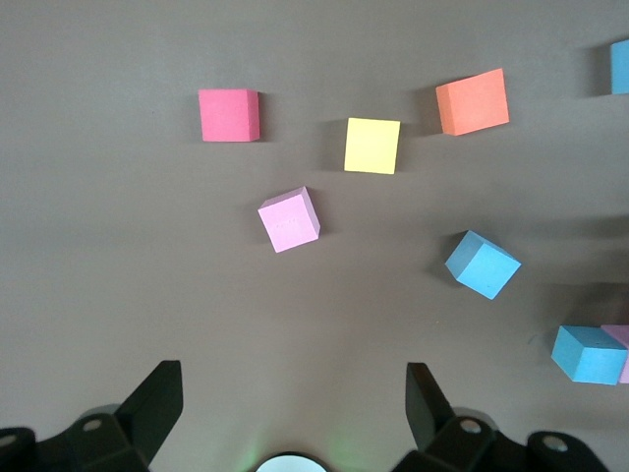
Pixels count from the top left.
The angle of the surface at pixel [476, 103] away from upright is 90°.
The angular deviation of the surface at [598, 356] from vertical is 89°.
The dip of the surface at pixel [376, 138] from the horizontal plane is 0°.
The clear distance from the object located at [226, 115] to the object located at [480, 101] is 22.0 centimeters.
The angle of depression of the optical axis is 72°.
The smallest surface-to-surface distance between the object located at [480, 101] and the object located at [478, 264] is 13.7 centimeters.
